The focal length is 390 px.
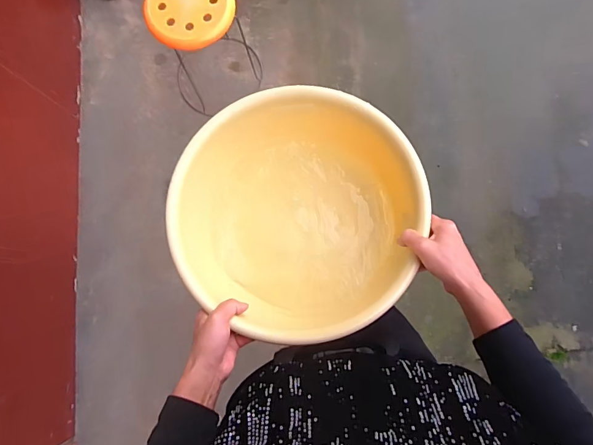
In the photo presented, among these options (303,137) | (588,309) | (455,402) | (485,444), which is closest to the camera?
(485,444)

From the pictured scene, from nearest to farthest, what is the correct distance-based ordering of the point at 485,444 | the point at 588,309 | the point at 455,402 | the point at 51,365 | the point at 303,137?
the point at 485,444, the point at 455,402, the point at 303,137, the point at 51,365, the point at 588,309

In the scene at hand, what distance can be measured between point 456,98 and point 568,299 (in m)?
0.854

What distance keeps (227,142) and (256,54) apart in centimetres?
107.6

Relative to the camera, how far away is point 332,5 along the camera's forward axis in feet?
5.214

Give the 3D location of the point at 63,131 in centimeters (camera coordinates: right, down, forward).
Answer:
(-81.2, -31.7, 137.2)

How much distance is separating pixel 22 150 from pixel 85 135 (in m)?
0.274

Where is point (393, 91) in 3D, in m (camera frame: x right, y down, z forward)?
(0.374, -0.507, 1.506)

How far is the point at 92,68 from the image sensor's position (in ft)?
4.956

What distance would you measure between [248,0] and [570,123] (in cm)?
135.5

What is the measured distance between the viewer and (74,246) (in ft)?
4.541

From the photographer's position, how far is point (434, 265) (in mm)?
505

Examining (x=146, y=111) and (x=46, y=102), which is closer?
(x=46, y=102)

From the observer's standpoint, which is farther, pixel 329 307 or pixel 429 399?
pixel 329 307

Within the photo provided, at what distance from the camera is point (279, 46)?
1553 millimetres

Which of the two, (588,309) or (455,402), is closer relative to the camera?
(455,402)

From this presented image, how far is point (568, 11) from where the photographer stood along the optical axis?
1680 mm

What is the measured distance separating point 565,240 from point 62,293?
5.911 feet

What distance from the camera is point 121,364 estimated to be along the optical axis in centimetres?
136.8

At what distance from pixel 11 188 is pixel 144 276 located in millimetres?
487

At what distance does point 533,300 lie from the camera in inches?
56.69

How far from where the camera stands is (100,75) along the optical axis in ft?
4.960

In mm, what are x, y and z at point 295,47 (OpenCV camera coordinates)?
(-4, -695, 1556)
